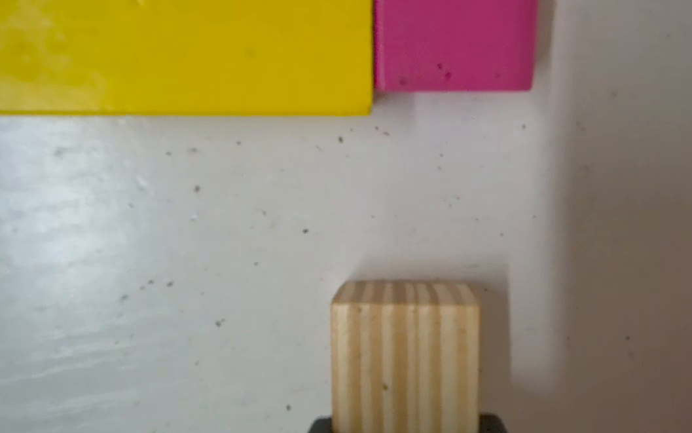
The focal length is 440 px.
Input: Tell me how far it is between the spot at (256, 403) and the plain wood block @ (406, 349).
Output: ~4.6 cm.
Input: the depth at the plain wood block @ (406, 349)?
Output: ~8.4 cm.
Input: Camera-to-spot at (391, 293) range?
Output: ~9.0 cm.
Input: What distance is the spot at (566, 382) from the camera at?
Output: ~11.6 cm.
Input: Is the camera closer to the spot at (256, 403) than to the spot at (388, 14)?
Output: No.
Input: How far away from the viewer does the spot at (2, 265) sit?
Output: ~9.7 cm.
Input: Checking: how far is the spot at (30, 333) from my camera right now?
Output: ~10.1 cm.
